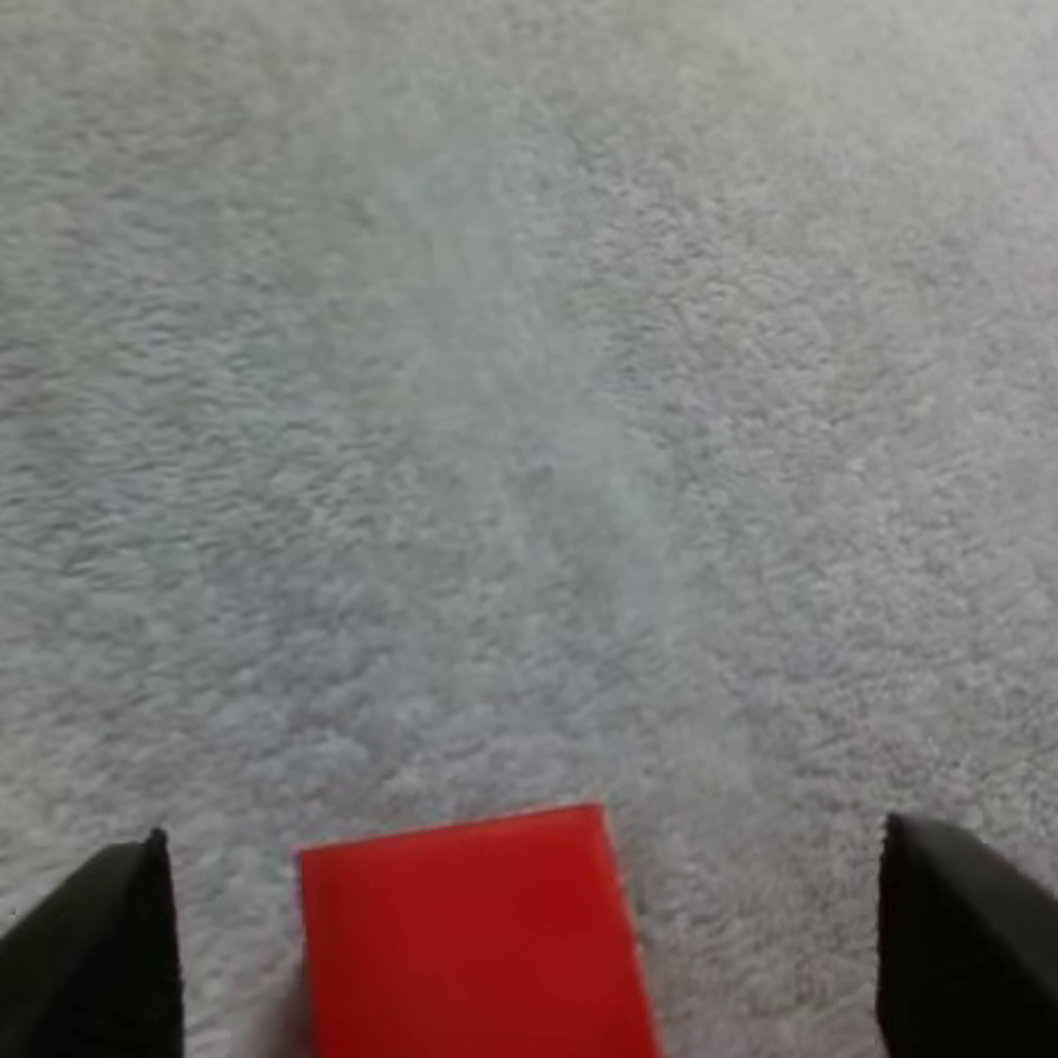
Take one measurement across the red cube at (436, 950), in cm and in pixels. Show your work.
Physical span ≈ 3.7 cm
Opposite edges: (306, 964), (629, 930)
Span in the image = sqrt((629 - 306)^2 + (964 - 930)^2) = 325 px
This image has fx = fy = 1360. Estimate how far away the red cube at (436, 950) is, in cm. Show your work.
Distance = focal length * physical span / span in the image = 1360 * 3.7 / 325 = 15.5 cm
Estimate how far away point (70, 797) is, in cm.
20.4
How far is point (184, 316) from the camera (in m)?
0.253
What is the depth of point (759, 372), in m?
0.258
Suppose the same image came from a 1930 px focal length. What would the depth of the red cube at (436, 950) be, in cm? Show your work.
Distance = focal length * physical span / span in the image = 1930 * 3.7 / 325 = 22.0 cm
